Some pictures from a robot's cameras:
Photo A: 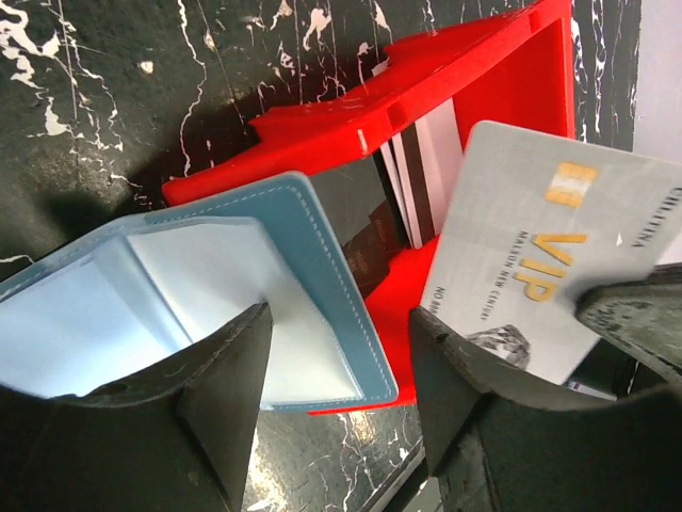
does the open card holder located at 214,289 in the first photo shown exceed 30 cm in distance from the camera no
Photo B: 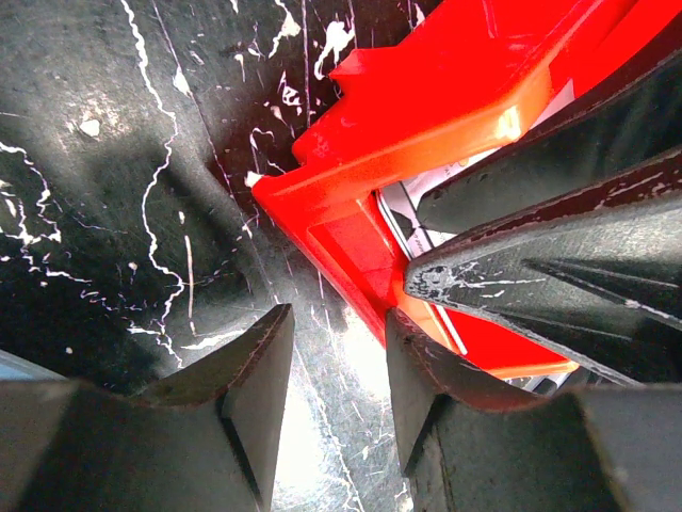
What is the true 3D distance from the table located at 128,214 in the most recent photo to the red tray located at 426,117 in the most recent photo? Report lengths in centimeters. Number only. 8.6
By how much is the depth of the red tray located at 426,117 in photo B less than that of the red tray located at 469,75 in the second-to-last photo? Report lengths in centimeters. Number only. 4.2
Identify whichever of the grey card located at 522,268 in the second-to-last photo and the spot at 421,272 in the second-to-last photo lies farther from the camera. spot at 421,272 in the second-to-last photo
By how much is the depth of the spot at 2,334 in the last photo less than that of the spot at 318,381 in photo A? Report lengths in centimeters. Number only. 5.7
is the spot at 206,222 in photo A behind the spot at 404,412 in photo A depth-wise no
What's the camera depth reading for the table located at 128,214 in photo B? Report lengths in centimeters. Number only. 11.8
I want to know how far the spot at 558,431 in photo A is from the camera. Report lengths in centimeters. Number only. 4.8
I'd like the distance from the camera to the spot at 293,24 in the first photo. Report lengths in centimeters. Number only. 18.0
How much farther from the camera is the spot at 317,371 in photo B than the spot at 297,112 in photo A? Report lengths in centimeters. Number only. 3.5
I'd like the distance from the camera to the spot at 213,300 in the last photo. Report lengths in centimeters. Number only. 14.3
